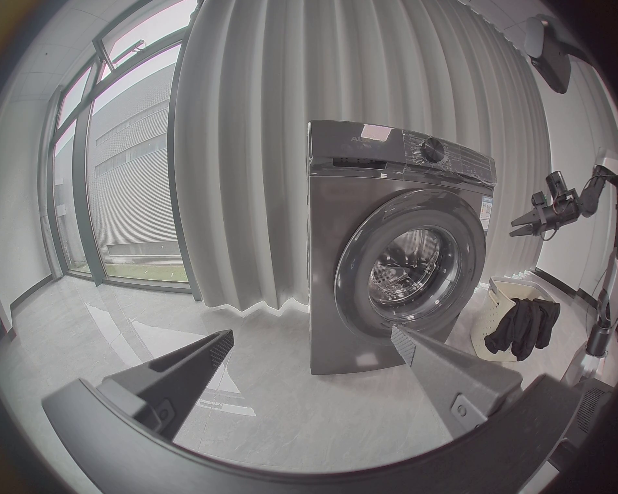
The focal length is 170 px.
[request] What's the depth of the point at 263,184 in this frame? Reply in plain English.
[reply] In this image, the depth of the point at 263,184 is roughly 0.726 m.
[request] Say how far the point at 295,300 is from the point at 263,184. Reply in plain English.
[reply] Taking depth into account, the point at 295,300 and the point at 263,184 are 0.698 m apart.
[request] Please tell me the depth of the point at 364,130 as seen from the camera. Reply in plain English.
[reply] The camera is separated from the point at 364,130 by 0.313 m.
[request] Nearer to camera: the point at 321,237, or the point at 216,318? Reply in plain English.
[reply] Depth-wise, of the point at 321,237 and the point at 216,318, the nearer is the point at 321,237.
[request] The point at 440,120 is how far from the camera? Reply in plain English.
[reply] From the viewpoint of this photo, the point at 440,120 is 0.657 m away.
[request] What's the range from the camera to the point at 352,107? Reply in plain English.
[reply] In this image, the depth of the point at 352,107 is roughly 0.650 m.
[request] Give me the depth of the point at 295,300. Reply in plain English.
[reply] Looking through the camera, the point at 295,300 is about 1.030 m away.
